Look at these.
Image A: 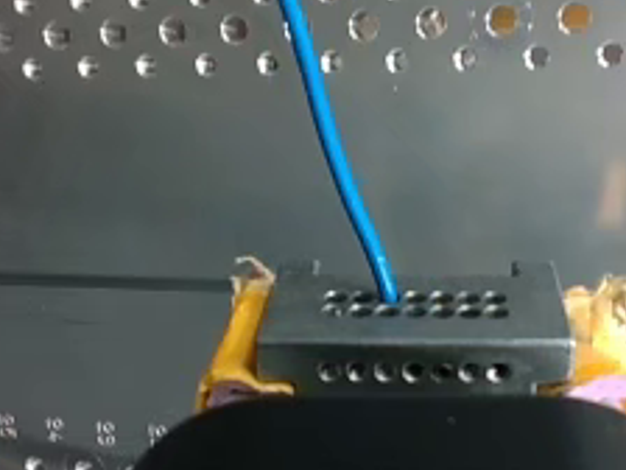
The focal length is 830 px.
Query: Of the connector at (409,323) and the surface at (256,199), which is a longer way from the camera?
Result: The surface at (256,199) is further away.
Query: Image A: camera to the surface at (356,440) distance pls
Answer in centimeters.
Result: Estimated at 8.1 centimetres.
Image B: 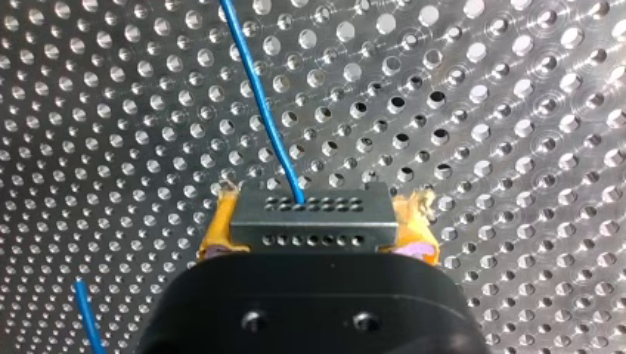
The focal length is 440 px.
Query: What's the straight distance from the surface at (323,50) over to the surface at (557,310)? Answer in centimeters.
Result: Around 20.4 centimetres, point to point.
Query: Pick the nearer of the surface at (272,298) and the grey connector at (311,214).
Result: The surface at (272,298) is closer to the camera.
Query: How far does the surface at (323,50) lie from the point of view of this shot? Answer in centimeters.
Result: I'd say 22.8 centimetres.
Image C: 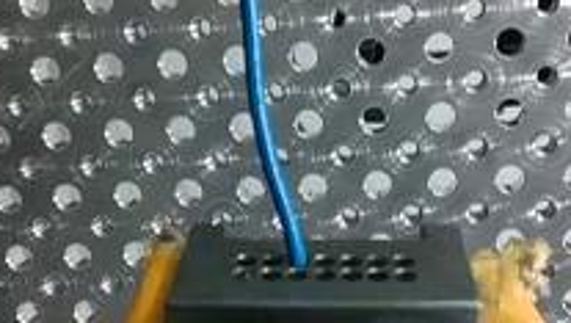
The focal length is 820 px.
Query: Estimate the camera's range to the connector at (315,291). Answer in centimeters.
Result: I'd say 11.2 centimetres.
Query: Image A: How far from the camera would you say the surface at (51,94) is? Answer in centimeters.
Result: It's roughly 28.3 centimetres from the lens.
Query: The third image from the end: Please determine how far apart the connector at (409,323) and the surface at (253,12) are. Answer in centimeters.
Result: 16.6 centimetres
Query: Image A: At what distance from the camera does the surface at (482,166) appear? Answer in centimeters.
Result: The camera is 24.3 centimetres from the surface at (482,166).
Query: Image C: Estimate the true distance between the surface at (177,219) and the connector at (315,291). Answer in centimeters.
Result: It's about 16.0 centimetres.
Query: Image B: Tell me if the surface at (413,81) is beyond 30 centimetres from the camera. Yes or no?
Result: No
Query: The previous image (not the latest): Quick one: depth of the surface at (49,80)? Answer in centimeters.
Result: Estimated at 28.0 centimetres.
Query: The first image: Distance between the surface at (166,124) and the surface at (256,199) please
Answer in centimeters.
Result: 3.7 centimetres or so.
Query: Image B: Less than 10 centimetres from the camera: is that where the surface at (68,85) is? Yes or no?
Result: No
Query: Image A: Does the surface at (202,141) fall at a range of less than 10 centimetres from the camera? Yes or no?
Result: No
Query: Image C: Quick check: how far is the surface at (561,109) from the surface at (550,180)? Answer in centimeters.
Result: They're about 2.2 centimetres apart.
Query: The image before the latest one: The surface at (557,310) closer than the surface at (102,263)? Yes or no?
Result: Yes
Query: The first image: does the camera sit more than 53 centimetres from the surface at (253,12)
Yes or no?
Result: No
